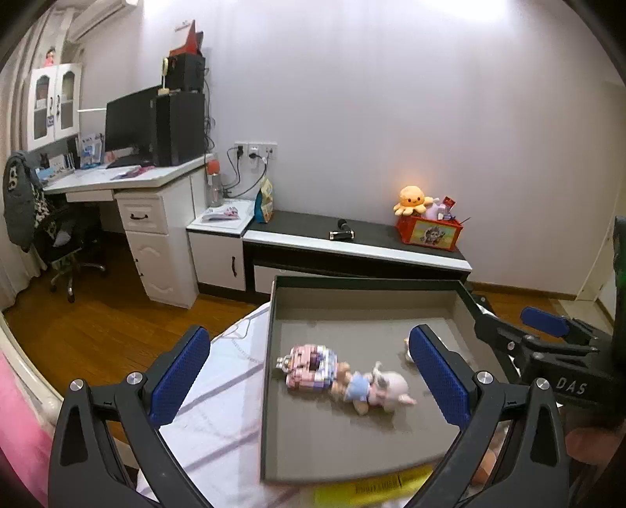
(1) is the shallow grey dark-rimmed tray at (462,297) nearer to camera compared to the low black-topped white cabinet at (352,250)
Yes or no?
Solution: Yes
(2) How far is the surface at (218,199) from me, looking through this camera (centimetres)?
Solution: 125.9 centimetres
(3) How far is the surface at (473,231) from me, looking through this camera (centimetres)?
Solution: 131.1 centimetres
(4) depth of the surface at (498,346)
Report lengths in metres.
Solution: 0.107 metres
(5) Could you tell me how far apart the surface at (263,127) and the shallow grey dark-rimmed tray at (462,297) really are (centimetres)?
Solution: 122.1 centimetres
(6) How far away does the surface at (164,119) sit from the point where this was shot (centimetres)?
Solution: 82.9 centimetres
